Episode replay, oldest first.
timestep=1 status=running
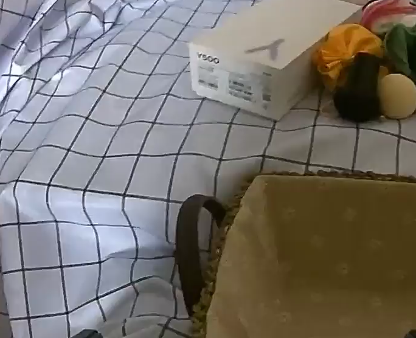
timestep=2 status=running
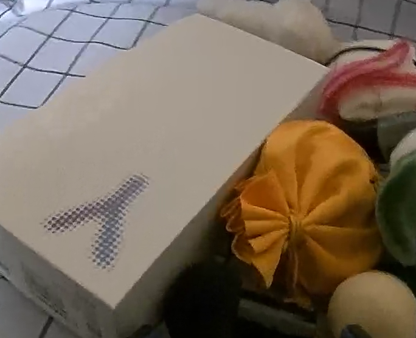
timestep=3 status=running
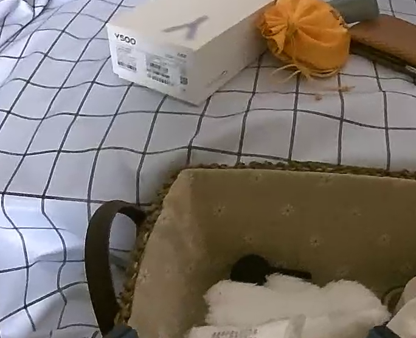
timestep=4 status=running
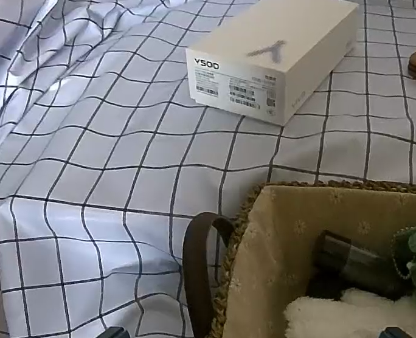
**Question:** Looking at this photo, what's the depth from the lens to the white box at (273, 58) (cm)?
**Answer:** 34.1

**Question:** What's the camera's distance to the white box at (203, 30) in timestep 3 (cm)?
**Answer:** 33.1

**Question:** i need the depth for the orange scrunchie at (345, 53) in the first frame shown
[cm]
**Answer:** 36.8

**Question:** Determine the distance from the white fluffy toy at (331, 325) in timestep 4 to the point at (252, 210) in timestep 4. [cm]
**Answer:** 8.7

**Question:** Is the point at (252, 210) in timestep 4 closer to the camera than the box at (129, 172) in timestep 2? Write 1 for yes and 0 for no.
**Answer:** 0

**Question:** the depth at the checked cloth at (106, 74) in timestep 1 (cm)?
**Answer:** 44.6

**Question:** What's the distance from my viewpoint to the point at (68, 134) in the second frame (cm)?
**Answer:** 17.9

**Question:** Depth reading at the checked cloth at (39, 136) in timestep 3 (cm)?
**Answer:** 34.2

